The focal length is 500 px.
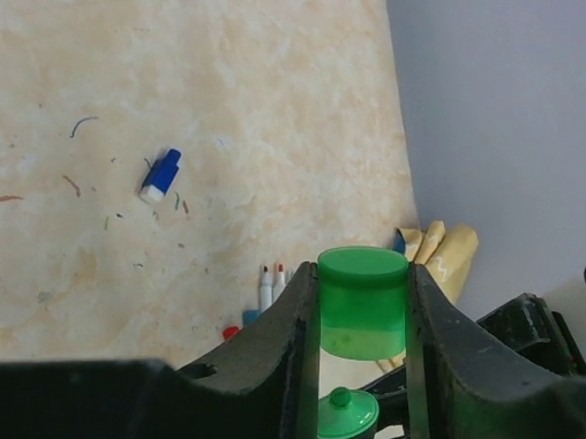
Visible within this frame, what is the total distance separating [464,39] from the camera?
648 millimetres

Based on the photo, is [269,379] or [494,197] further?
[494,197]

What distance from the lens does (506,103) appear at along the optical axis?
24.33 inches

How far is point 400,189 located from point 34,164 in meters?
0.419

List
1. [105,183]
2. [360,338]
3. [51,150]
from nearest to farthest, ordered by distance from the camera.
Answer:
[360,338] → [51,150] → [105,183]

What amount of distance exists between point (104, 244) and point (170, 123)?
98 mm

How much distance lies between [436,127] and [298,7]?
289 mm

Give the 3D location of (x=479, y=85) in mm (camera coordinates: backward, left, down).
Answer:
(-640, -250, -180)

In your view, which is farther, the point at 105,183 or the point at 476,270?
the point at 476,270

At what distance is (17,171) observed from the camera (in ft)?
0.953

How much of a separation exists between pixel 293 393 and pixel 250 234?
335 millimetres

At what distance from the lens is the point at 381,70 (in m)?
0.605

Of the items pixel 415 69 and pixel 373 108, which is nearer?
pixel 373 108

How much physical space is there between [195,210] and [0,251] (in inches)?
4.98

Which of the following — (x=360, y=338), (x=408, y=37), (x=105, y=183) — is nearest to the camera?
(x=360, y=338)

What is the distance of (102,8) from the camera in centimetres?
33.7

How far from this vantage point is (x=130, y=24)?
35.1 cm

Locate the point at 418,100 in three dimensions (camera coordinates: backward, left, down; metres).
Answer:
(-0.697, -0.180, -0.171)

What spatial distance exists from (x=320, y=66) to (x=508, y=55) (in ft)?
0.905

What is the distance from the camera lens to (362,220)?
53.7cm

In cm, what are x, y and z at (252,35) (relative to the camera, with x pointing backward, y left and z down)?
(-43.9, 3.5, -16.1)

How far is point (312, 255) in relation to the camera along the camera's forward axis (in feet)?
1.536

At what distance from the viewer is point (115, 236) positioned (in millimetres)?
328
